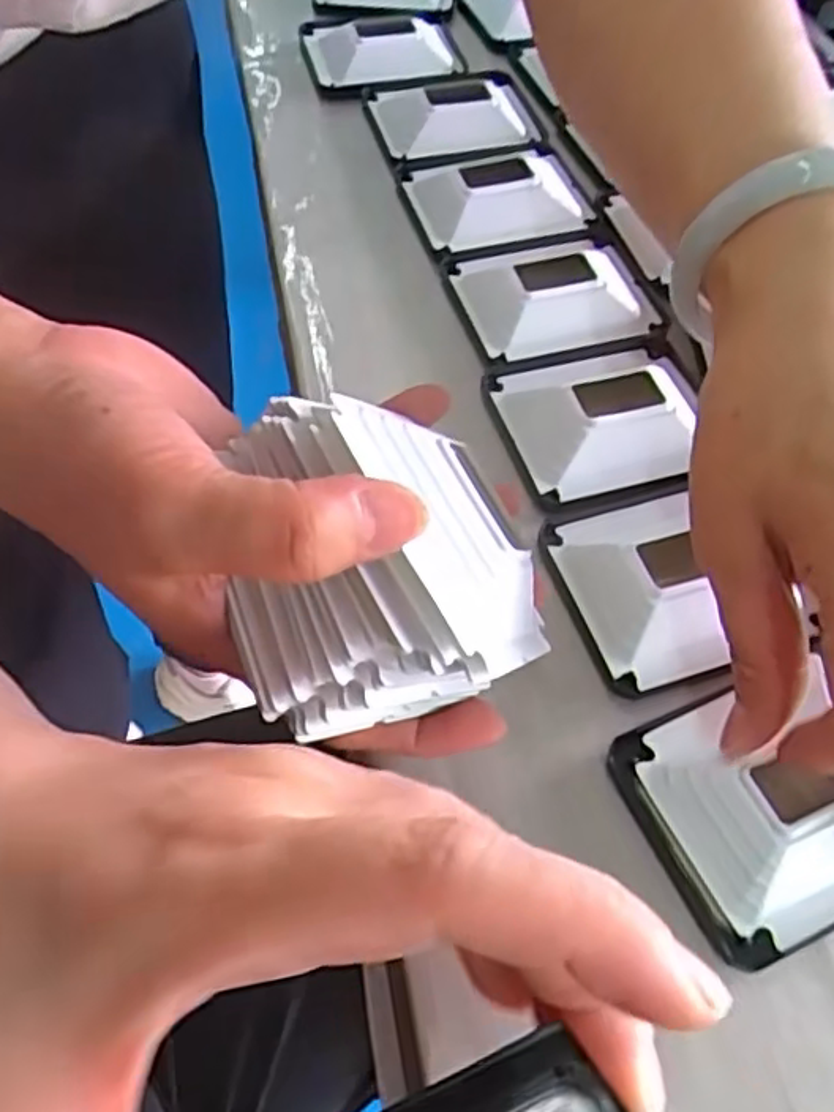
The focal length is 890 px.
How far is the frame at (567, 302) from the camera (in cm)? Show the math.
Edge pixels: (467, 322), (640, 288)
True span ≈ 7.4 cm
Span in pixels = √((640 − 467)² + (322 − 288)²) = 176 px
Depth = focal length × true span / span in pixels = 890 × 7.4 / 176 = 37.4 cm
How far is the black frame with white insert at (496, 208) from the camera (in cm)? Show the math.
Edge pixels: (413, 215), (576, 188)
True span ≈ 7.5 cm
Span in pixels = √((576 − 413)² + (215 − 188)²) = 165 px
Depth = focal length × true span / span in pixels = 890 × 7.5 / 165 = 40.5 cm
